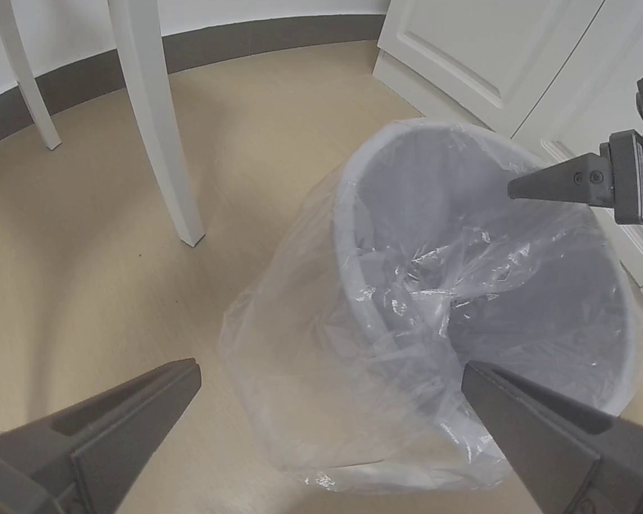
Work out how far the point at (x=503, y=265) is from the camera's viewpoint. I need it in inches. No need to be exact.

9 in.

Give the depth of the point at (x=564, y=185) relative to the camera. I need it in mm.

143 mm.

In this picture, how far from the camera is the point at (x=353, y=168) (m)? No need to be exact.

0.15 m.

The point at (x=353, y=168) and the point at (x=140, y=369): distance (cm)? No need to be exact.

32 cm.

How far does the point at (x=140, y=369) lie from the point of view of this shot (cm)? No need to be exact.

29 cm.

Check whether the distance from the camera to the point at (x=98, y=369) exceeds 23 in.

No.

